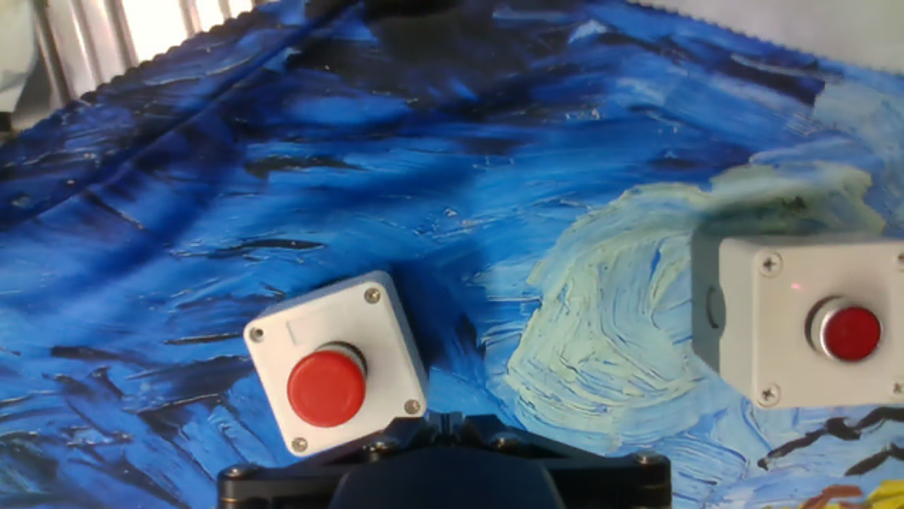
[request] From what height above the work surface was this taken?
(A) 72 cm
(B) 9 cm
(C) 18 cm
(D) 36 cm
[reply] (D)
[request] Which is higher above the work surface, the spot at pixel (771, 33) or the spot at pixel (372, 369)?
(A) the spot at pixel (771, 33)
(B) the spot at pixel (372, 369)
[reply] (B)
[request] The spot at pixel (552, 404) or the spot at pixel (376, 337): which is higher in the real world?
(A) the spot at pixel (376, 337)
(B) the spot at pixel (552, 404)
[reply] (A)
